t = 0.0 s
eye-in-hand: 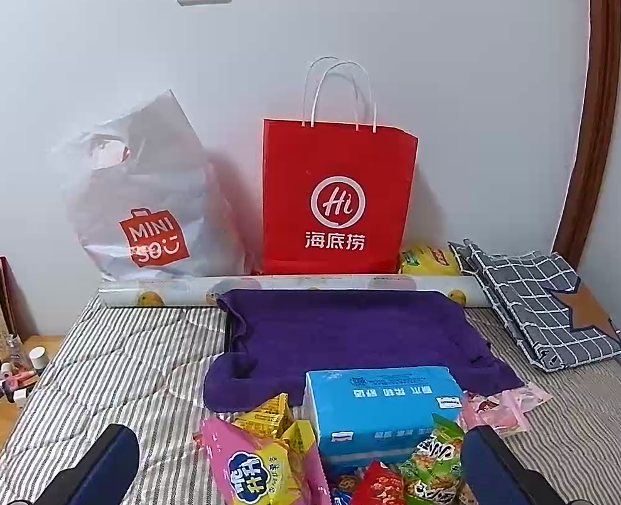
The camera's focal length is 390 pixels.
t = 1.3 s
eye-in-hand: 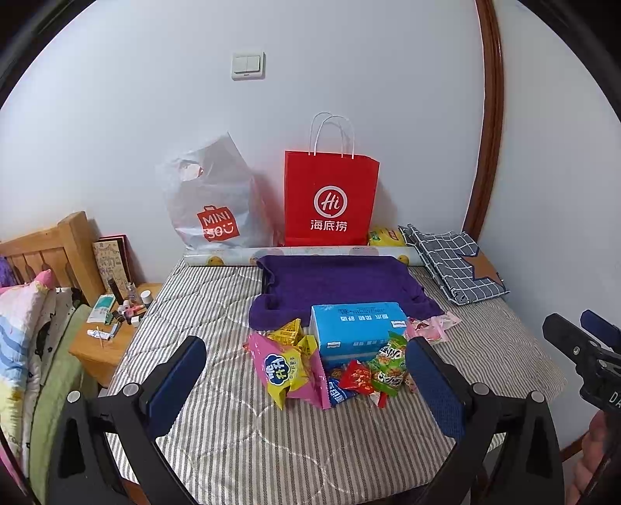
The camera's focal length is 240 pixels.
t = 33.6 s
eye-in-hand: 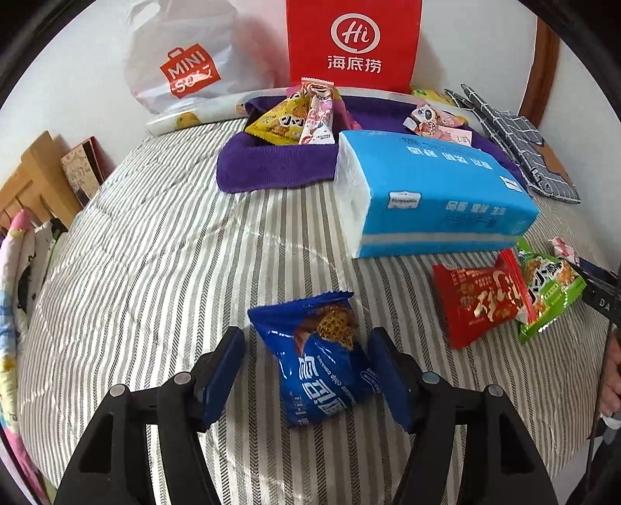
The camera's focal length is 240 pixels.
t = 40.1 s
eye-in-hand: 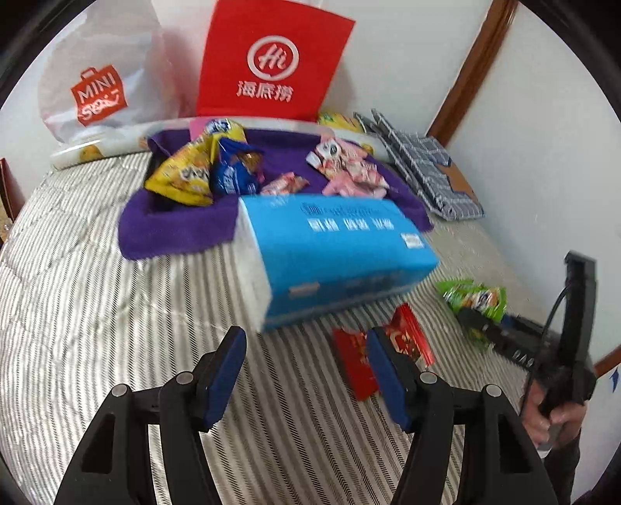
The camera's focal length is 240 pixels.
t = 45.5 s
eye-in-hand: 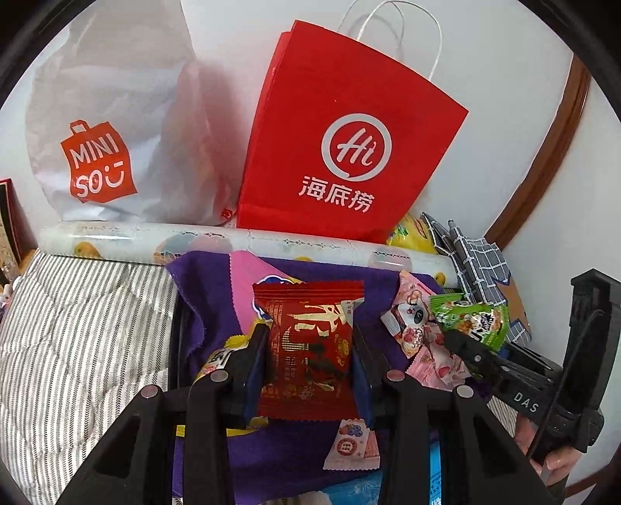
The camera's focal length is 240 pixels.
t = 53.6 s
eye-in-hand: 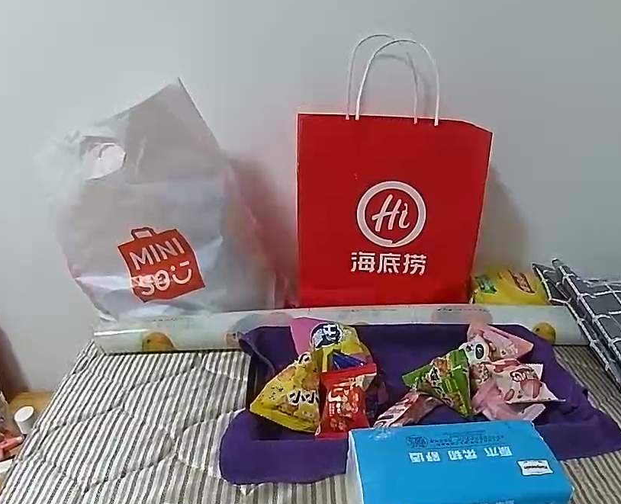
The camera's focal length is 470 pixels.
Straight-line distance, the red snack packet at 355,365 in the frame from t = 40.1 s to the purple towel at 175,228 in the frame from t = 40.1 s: 16.8 cm.
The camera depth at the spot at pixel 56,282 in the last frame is 70.8 cm.
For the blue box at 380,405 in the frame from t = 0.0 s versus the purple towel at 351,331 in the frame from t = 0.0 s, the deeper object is the purple towel.
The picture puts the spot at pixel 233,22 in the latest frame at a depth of 58.5 cm.
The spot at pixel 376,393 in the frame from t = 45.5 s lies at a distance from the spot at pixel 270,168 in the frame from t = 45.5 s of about 24.1 cm.
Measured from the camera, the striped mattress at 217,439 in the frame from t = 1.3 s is 22.5 cm away.
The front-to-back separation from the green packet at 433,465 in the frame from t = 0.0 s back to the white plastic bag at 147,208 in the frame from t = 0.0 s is 26.8 cm.
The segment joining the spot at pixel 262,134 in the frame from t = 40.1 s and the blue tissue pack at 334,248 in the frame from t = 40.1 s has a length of 27.0 cm.
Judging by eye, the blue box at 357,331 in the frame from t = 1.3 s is 33.3 cm from the camera.
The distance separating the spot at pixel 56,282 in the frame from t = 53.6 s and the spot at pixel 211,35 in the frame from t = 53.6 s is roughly 45.1 cm.
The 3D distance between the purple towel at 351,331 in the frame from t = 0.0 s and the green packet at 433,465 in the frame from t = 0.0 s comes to 28.7 cm.
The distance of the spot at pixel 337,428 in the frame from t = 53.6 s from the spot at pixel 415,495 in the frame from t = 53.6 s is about 12.7 cm.
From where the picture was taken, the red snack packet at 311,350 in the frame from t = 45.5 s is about 9.6 cm away.
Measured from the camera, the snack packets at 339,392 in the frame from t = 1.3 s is 28.6 cm away.
